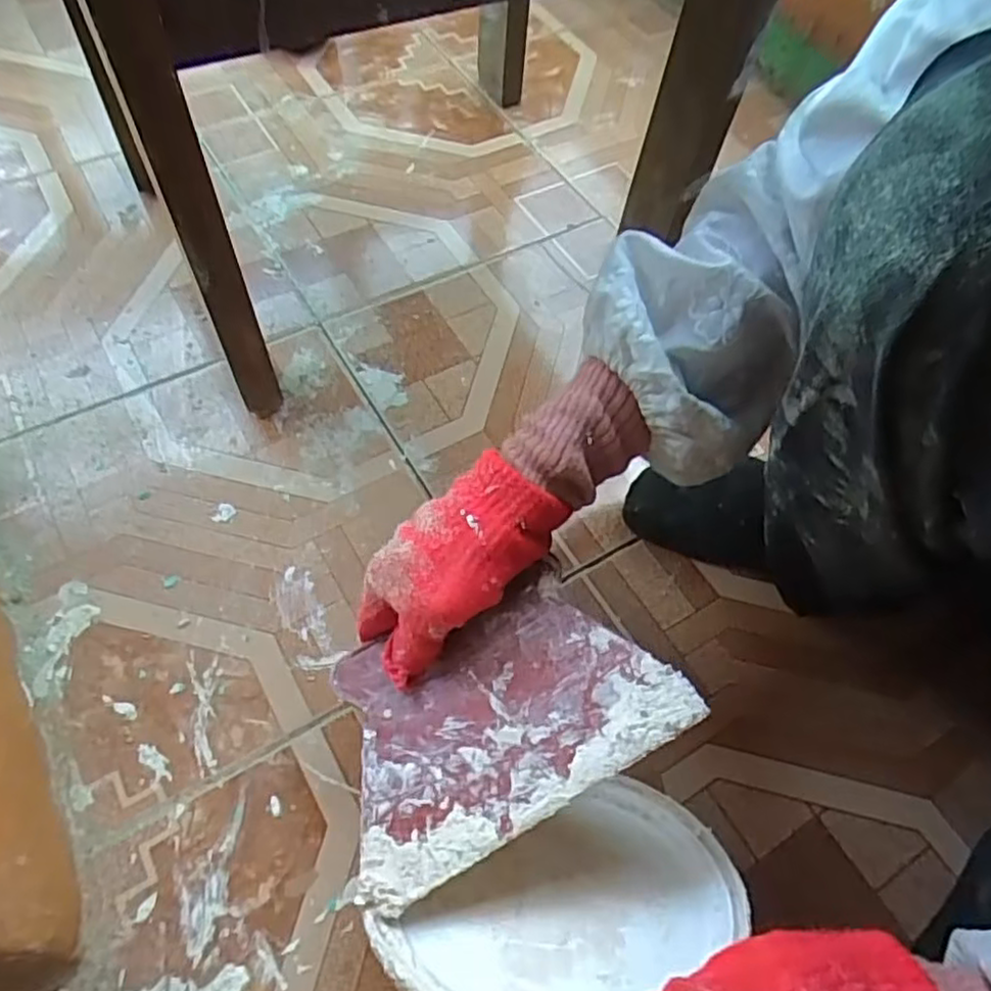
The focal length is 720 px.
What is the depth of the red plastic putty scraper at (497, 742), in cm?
35.5
